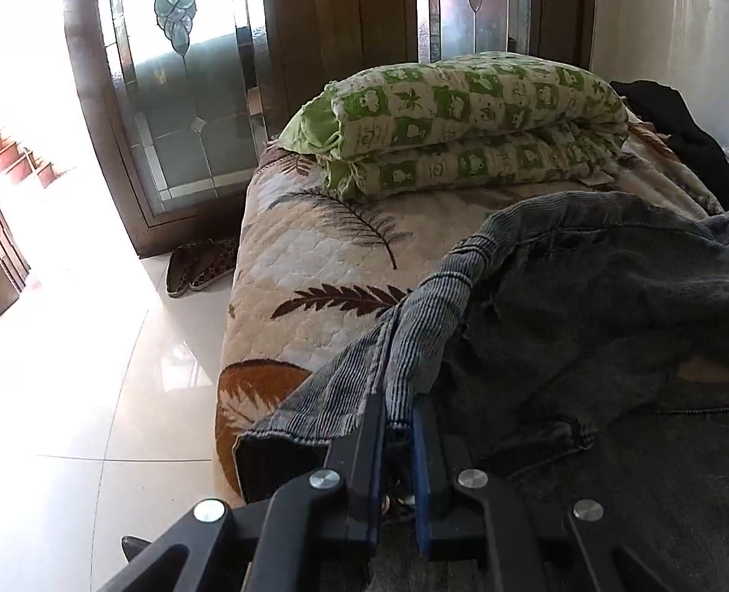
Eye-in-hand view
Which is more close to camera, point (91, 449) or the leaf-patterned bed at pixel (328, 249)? leaf-patterned bed at pixel (328, 249)
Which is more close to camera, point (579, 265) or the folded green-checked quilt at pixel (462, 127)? point (579, 265)
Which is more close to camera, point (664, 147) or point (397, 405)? point (397, 405)
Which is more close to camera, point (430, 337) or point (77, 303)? point (430, 337)
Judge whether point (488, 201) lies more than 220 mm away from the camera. Yes
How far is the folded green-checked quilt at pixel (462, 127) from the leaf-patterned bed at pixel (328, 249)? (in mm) 199
